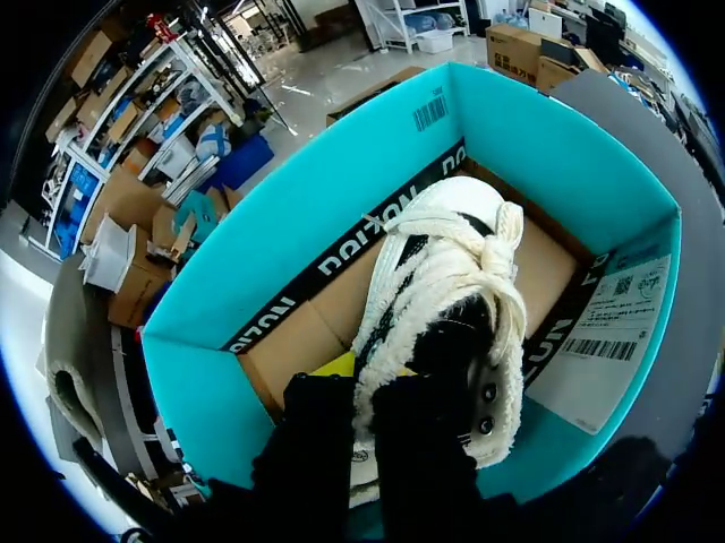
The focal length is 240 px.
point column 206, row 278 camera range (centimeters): 14.0
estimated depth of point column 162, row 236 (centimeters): 97.3
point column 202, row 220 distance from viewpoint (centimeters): 103.4
